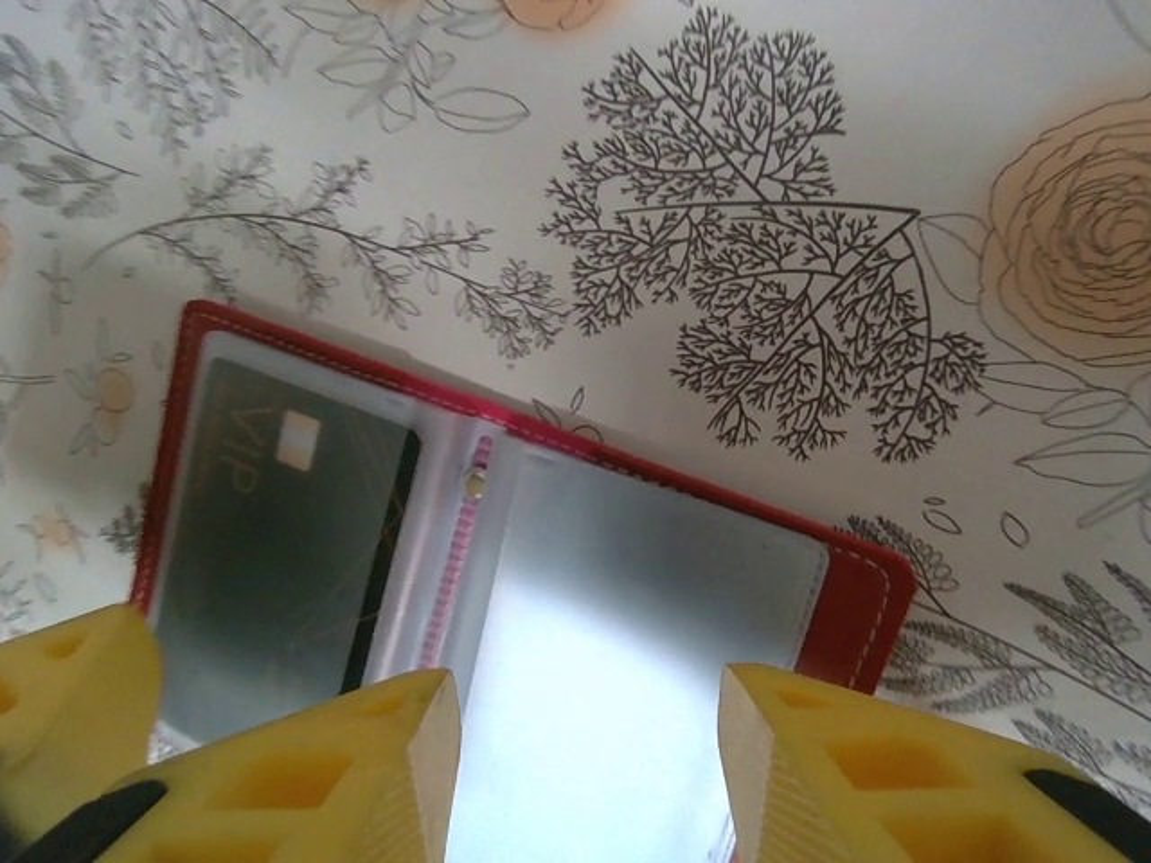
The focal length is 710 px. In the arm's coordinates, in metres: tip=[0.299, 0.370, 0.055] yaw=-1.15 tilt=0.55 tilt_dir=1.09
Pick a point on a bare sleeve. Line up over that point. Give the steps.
Bare sleeve: pixel (648, 630)
Where the gripper would land: (658, 621)
Offset right in the picture ≈ -0.002 m
Offset up in the picture ≈ -0.001 m
Picture right, in the arm's axes = (cos(yaw), sin(yaw)) = (cos(-1.15), sin(-1.15)) = (0.408, -0.913)
Picture up, in the arm's axes = (-sin(yaw), cos(yaw)) = (0.913, 0.408)
Move = offset right × picture right + offset up × picture up = -0.002 × (0.408, -0.913) + (-0.001) × (0.913, 0.408) = (-0.002, 0.001) m
New position = tip + move = (0.299, 0.370) + (-0.002, 0.001) = (0.297, 0.371) m
Distance to move = √((-0.002)² + 0.001²) = 0.002 m
Already lined up (within 0.02 m)? 0.002 < 0.02, so yes
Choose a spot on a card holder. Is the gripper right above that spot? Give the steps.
Card holder: pixel (873, 612)
Where the gripper would land: (658, 621)
Offset right in the picture ≈ 0.036 m
Offset up in the picture ≈ 0.005 m
Picture right, in the arm's axes = (cos(yaw), sin(yaw)) = (cos(-1.15), sin(-1.15)) = (0.408, -0.913)
Picture up, in the arm's axes = (-sin(yaw), cos(yaw)) = (0.913, 0.408)
Move = offset right × picture right + offset up × picture up = 0.036 × (0.408, -0.913) + 0.005 × (0.913, 0.408) = (0.019, -0.031) m
New position = tip + move = (0.299, 0.370) + (0.019, -0.031) = (0.318, 0.339) m
Distance to move = √(0.019² + (-0.031)²) = 0.036 m
Lined up (within 0.02 m)? 0.036 ≥ 0.02, so no
